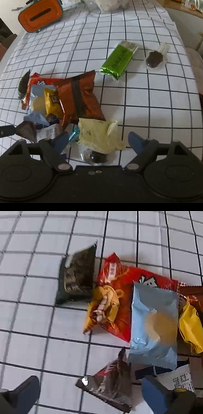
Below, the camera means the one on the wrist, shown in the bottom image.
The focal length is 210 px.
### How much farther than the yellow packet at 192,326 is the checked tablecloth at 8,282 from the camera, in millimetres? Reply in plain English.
Close to 63 mm.

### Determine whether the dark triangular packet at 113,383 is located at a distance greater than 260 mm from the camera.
no

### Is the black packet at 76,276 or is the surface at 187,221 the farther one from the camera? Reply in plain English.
the surface at 187,221

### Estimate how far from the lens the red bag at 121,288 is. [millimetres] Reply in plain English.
The red bag at 121,288 sits about 216 mm away.

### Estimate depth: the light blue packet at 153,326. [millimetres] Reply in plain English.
That's 198 mm.

